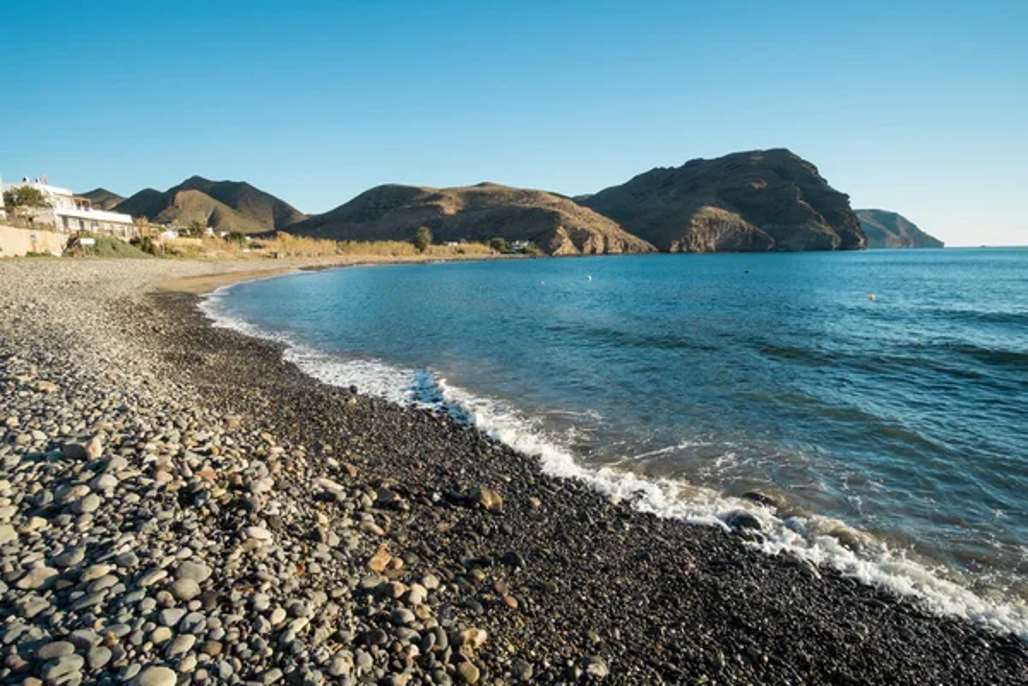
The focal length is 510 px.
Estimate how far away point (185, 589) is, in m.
5.121
